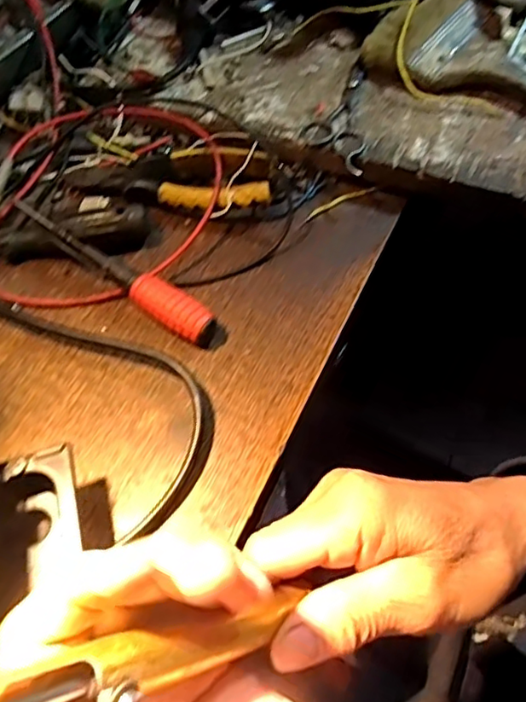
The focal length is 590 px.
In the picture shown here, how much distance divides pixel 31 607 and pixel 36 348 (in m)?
0.208

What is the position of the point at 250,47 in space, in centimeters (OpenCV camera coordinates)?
(-1.1, -26.2, 48.6)

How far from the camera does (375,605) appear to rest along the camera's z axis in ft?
0.755

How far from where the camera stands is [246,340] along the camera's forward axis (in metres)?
0.368

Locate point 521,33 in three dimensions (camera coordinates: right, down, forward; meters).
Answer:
(0.215, -0.264, 0.450)

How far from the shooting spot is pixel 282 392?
1.144 feet

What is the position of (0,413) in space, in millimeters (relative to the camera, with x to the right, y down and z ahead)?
(-149, 34, 354)

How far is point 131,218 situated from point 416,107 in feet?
0.749

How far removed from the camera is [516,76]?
41.0 cm

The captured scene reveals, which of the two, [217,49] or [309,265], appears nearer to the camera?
[309,265]

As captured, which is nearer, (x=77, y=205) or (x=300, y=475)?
(x=77, y=205)

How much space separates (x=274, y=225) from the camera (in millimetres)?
415

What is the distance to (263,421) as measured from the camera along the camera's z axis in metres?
0.339

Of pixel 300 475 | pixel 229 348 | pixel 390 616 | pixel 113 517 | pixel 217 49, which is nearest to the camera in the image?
pixel 390 616

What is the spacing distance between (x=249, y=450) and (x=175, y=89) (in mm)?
306

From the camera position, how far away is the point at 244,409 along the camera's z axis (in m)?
0.344

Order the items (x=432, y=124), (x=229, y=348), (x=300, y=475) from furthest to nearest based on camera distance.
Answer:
(x=300, y=475)
(x=432, y=124)
(x=229, y=348)

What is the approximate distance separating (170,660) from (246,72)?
42.7 cm

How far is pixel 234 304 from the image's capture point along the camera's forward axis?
0.383 metres

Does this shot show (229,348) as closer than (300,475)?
Yes

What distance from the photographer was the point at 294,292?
386 mm

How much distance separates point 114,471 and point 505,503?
0.200 meters

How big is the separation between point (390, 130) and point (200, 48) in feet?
0.606
